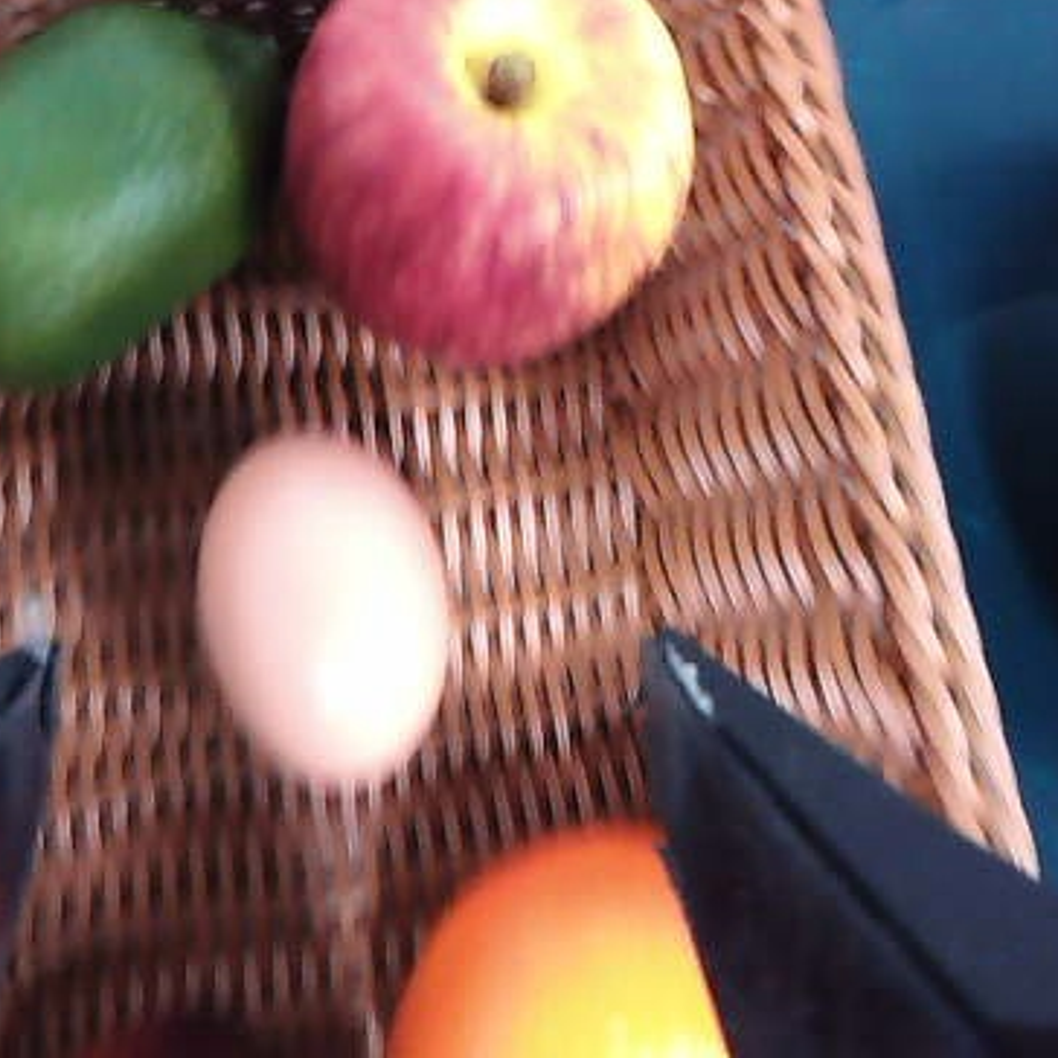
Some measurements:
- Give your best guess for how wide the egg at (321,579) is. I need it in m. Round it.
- about 0.04 meters
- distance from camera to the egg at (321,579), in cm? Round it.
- about 22 centimeters
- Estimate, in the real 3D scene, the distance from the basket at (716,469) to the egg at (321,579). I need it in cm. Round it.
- about 8 centimeters
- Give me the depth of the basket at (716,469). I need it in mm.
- about 245 millimeters
